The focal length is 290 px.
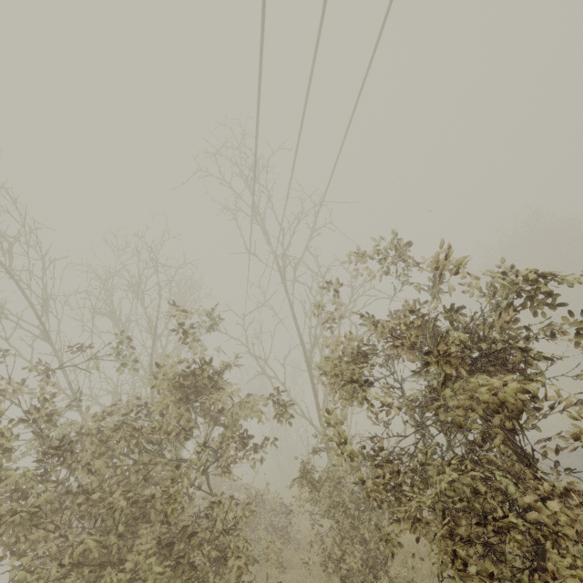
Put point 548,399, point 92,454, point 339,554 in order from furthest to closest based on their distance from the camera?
1. point 339,554
2. point 92,454
3. point 548,399

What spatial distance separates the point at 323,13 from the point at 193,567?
983 centimetres

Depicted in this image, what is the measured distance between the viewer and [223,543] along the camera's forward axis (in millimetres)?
4379

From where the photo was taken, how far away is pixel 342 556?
527cm

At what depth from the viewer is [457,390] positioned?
2.84 m

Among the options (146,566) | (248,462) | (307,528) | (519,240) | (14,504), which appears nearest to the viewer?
(14,504)

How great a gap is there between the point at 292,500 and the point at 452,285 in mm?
15922

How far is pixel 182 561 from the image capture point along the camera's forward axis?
14.2 feet

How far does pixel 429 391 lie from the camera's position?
327cm

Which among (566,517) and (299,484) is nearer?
(566,517)

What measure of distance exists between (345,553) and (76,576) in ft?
13.8

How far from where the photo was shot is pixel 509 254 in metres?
27.3

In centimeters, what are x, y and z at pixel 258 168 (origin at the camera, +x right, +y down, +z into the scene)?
(-131, -485, 1146)

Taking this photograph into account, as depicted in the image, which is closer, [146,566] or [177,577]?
[146,566]

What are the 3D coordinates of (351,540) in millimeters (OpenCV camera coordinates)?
(1102, 4601, 5383)

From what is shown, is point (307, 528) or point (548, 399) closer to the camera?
point (548, 399)

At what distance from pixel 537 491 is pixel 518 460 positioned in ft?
0.94

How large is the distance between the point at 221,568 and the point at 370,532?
270cm

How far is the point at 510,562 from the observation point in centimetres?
314

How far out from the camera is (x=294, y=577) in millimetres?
7246

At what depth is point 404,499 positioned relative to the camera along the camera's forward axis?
3.35 m
